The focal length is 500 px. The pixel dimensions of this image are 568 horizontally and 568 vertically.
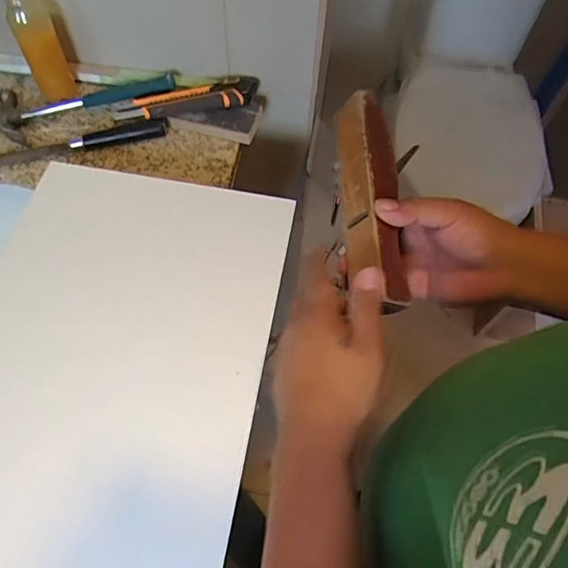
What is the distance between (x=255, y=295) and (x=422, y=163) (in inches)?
28.14

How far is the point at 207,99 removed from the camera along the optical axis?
0.665 meters

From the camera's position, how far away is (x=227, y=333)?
1.931ft

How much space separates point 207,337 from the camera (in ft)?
1.929

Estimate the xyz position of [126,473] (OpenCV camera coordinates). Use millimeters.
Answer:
(-159, 190, 505)

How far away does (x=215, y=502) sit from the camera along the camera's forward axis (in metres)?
0.500

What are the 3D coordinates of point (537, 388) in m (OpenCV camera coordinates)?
(0.141, 0.058, 0.293)

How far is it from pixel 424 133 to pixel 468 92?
15.8 cm

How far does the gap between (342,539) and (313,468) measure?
0.044 m

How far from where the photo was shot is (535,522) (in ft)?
0.666

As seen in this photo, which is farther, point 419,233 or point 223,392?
point 223,392

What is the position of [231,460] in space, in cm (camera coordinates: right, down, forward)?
(-5.4, 18.1, 52.5)

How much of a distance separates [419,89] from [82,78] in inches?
33.84

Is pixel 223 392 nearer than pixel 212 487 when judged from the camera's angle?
No

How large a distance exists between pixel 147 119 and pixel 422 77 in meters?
0.889

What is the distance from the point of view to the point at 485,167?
116.1 centimetres

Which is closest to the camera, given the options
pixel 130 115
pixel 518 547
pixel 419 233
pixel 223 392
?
pixel 518 547

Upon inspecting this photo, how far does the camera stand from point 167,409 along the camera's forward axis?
552mm

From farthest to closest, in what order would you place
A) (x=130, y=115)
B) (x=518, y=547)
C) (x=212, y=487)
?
(x=130, y=115) → (x=212, y=487) → (x=518, y=547)

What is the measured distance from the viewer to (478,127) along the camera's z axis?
1.158 m

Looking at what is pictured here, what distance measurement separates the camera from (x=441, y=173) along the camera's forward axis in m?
1.149

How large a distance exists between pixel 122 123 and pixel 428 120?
749mm

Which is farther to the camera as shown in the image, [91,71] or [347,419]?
[91,71]
